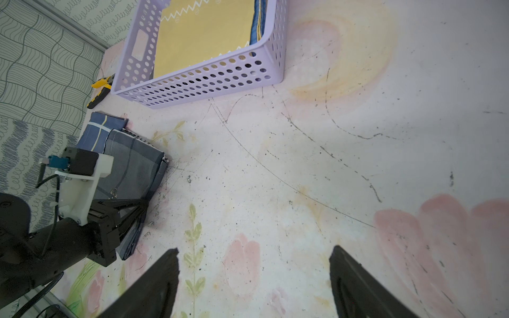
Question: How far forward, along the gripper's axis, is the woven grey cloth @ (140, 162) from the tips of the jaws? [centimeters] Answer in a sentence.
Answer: For the fingertips to be even with the woven grey cloth @ (140, 162), the arm must advance 25.9 cm.

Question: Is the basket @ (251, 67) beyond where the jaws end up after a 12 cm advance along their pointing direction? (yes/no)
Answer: yes

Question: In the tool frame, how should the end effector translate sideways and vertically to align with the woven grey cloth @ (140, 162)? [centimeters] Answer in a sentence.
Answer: To center the woven grey cloth @ (140, 162) on the tool axis, the gripper moves 23.3 cm to the left and 8.8 cm down.

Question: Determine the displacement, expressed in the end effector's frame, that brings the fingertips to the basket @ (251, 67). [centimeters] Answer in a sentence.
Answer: The TCP reaches the basket @ (251, 67) after a tool-frame translation of 0.2 cm to the left, 8.0 cm up and 19.8 cm forward.

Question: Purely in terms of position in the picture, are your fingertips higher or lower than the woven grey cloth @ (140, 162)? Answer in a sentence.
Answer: The fingertips are lower in the picture.

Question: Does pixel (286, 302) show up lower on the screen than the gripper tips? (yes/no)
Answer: Yes.

